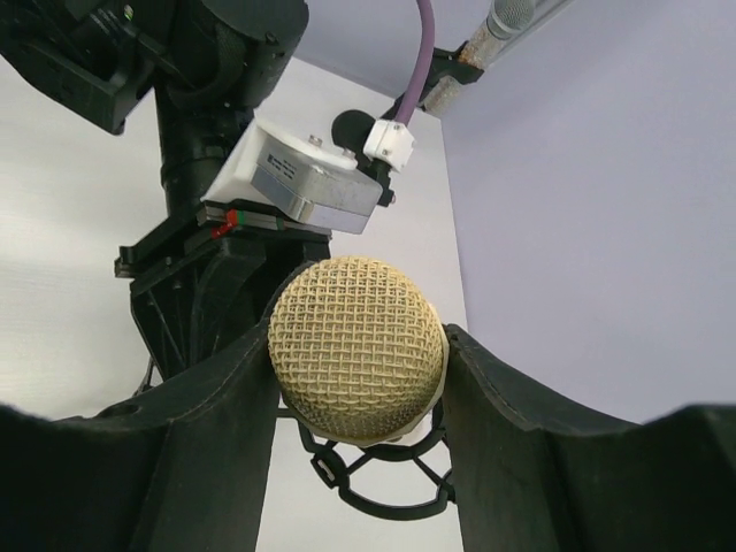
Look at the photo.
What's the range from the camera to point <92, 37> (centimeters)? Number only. 21.9
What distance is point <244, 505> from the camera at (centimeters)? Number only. 10.2
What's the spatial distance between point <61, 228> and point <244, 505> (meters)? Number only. 0.483
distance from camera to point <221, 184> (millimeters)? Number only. 196
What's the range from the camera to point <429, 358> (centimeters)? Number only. 11.5
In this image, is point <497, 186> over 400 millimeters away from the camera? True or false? True.
